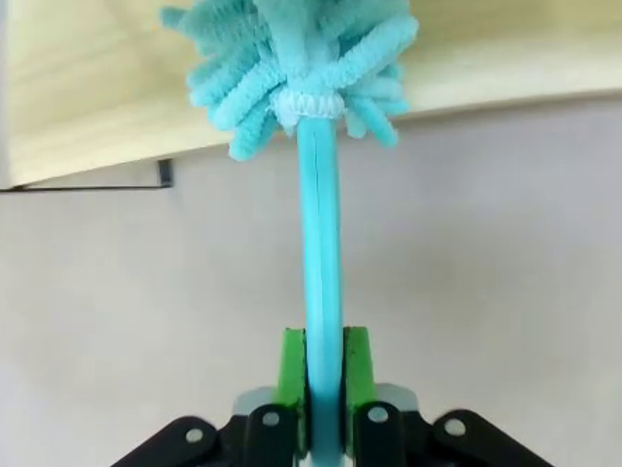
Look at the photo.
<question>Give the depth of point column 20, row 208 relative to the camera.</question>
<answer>49.1cm.</answer>
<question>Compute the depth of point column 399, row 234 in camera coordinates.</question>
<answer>34.9cm.</answer>
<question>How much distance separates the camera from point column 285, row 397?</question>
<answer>11.2cm.</answer>
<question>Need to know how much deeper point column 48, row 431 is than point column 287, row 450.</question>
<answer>42.6cm.</answer>
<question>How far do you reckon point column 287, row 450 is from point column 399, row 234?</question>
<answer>26.7cm.</answer>
